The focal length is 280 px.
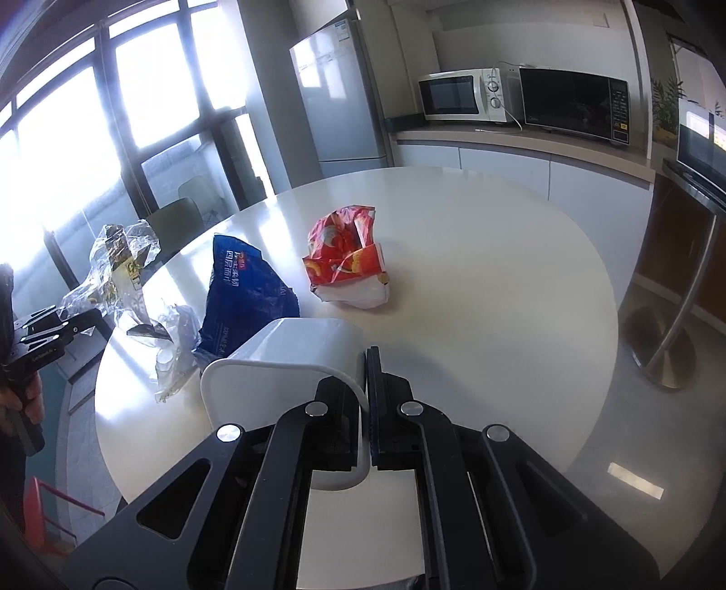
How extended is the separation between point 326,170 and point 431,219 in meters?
1.375

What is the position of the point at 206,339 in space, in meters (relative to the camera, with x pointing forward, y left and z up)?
(0.172, 0.109, -0.036)

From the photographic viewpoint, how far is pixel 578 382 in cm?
14.2

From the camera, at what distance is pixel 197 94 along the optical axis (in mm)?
1375

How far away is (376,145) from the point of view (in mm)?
1224

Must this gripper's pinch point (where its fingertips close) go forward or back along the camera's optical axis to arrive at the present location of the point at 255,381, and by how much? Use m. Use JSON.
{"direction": "back", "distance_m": 0.030}

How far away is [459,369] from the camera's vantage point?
0.183m

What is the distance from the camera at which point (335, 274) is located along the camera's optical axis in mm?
238

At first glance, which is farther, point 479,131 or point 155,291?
point 479,131

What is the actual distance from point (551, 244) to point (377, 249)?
0.216 metres

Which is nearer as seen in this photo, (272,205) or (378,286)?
(378,286)

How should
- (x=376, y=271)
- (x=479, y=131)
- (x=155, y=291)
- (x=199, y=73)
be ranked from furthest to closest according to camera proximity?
(x=199, y=73) > (x=479, y=131) > (x=155, y=291) > (x=376, y=271)

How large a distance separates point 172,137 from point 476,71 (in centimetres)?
189.5

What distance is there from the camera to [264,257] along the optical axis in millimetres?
403

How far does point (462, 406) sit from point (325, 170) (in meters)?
1.653

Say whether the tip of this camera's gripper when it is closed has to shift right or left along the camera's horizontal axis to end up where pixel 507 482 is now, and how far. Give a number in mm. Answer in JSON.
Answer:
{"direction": "right", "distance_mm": 34}

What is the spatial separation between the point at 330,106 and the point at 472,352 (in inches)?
58.40

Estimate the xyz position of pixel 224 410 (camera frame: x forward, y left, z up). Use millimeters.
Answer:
(100, 58, -52)

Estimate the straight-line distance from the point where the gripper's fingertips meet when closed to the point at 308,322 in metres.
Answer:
0.036

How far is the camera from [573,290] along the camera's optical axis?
20.8cm

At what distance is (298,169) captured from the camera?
65.72 inches

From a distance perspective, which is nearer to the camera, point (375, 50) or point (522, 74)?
point (522, 74)

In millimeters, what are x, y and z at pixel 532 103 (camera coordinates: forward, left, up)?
(733, -641, 690)

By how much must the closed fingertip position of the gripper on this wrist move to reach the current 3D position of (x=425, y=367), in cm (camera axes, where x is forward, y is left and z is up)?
(6.3, -4.5, -2.1)

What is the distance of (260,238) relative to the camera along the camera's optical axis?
46.7 cm

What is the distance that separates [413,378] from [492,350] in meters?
0.063

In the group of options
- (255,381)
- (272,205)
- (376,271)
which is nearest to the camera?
(255,381)
